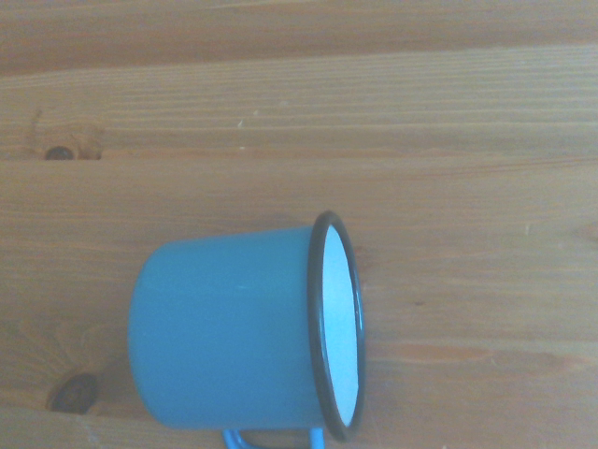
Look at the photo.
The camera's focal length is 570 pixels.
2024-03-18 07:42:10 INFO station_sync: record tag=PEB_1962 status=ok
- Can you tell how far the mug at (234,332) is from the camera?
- 0.206 metres
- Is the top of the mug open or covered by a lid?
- Open, with no lid
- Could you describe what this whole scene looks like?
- A blue mug with a dark rim is seen against a brown wooden surface. The wood has visible grain and a couple of dark knots, and the rest of the surface is mostly bare.
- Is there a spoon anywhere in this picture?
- No, there is no spoon in view.
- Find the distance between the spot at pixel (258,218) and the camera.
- 0.297 metres
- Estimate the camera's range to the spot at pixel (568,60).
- 0.287 metres
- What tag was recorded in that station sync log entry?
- The recorded tag was PEB_1962.
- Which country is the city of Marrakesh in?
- Morocco
